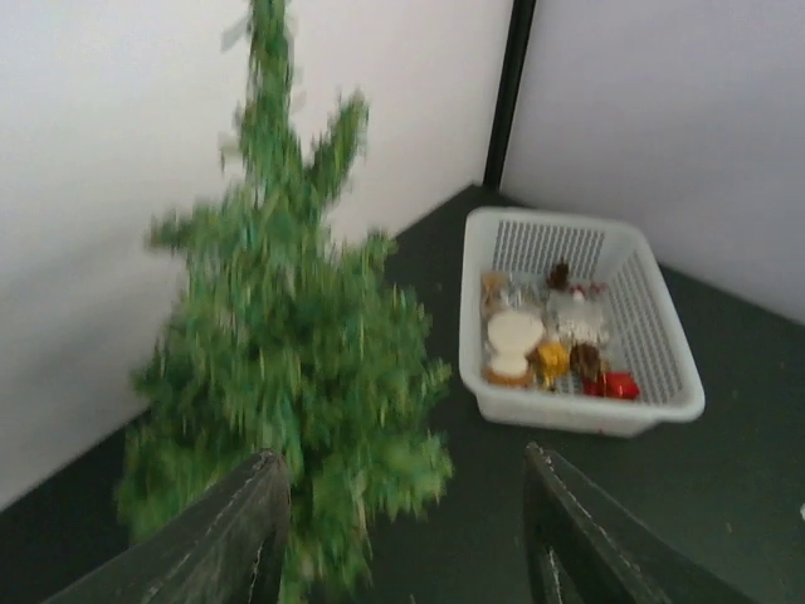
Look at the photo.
Query: Would a 190 mm slot accommodate the white basket widthwise?
Result: No.
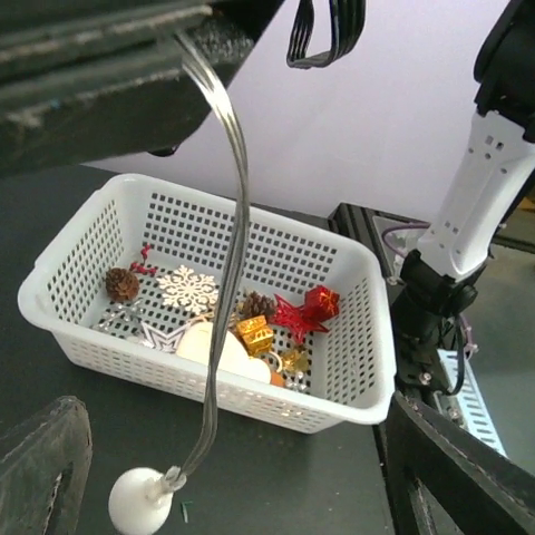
Query: Would a 66 mm slot accommodate the pine cone located at (120, 281) widthwise?
Result: Yes.
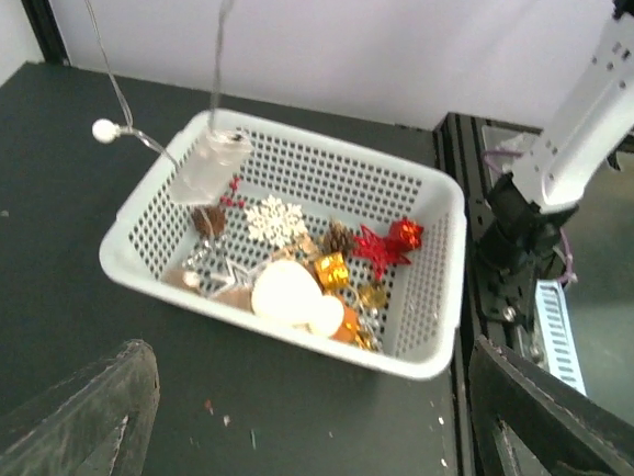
Query: Would a 140 mm slot accommodate the white snowflake widthwise?
Result: Yes.
